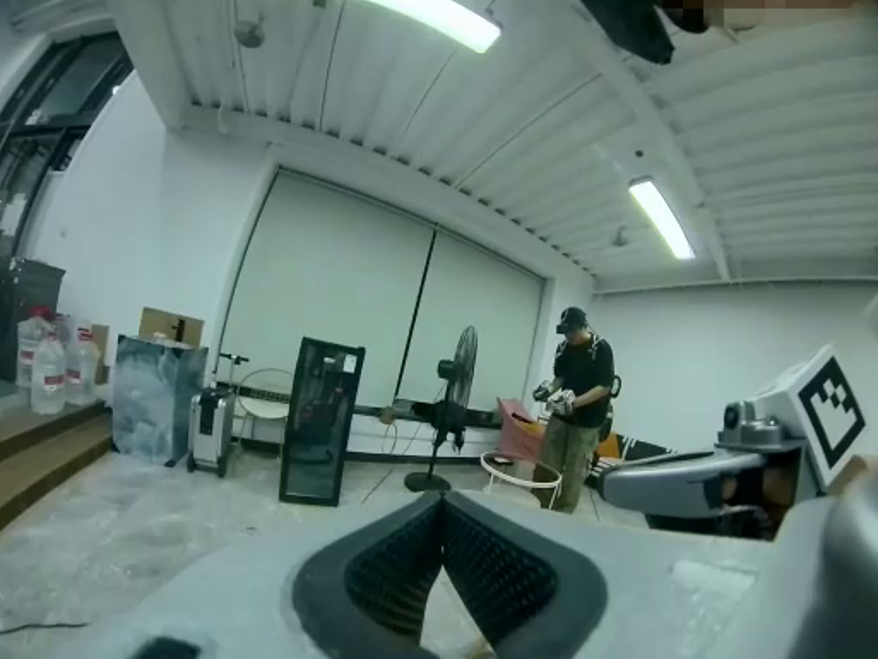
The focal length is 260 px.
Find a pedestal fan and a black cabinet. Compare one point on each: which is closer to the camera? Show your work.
Pedestal fan: pixel (452, 394), depth ≈ 232.7 cm
Black cabinet: pixel (320, 420), depth ≈ 150.8 cm
Depths: 150.8 < 232.7
Closer to the camera: black cabinet
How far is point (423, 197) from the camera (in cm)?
249.1
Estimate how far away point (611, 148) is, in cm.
147.2
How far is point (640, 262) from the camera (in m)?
2.88
